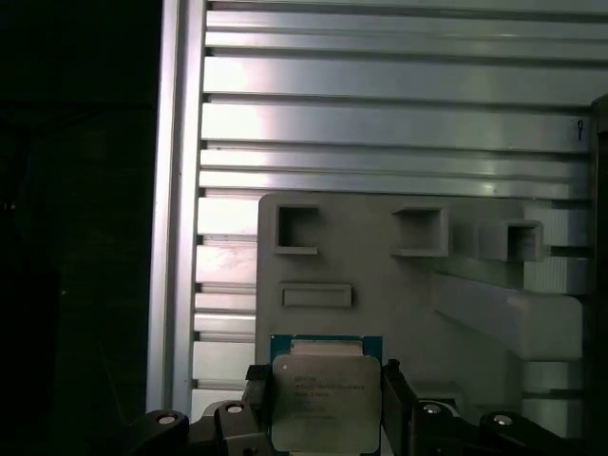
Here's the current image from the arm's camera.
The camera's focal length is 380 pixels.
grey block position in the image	(380,275)
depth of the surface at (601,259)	30 cm
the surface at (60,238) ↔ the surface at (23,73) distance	53 cm
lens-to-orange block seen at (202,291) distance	not in view
